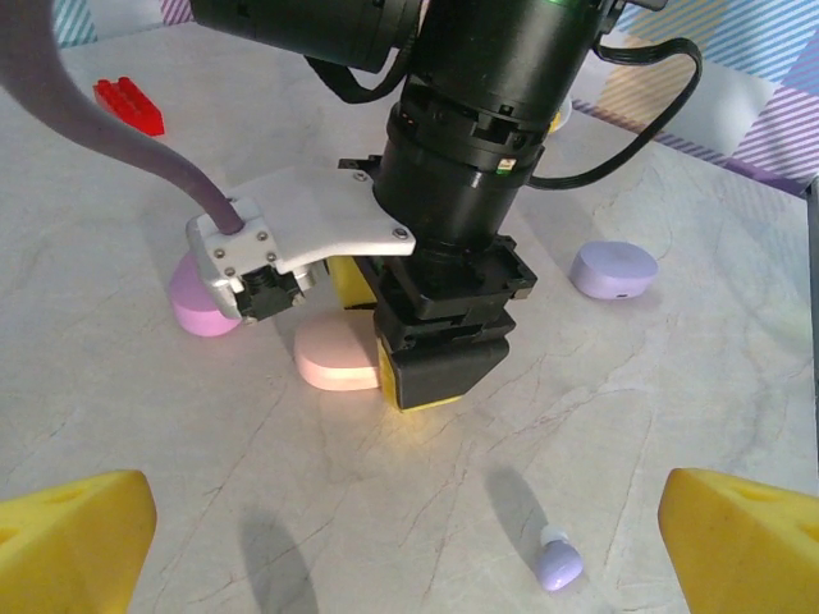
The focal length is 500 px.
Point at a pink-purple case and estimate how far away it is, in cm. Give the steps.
Position in the image: (198, 303)
Endpoints: (174, 271), (218, 335)
Span in pixels = √((218 − 174)² + (335 − 271)²) = 78 px
Actual span ≈ 4.3 cm
Depth = focal length × actual span / span in pixels = 500 × 4.3 / 78 = 27.6 cm
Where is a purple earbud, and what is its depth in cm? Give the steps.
Position in the image: (559, 560)
Endpoints: (535, 570), (571, 545)
Span in pixels = √((571 − 535)² + (570 − 545)²) = 44 px
Actual span ≈ 1.9 cm
Depth = focal length × actual span / span in pixels = 500 × 1.9 / 44 = 21.6 cm
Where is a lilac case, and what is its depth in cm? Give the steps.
Position in the image: (614, 270)
Endpoints: (570, 270), (658, 270)
Span in pixels = 658 − 570 = 88 px
Actual span ≈ 5.9 cm
Depth = focal length × actual span / span in pixels = 500 × 5.9 / 88 = 33.5 cm
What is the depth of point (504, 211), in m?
0.20
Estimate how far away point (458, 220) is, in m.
0.19
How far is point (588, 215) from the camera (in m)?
0.43
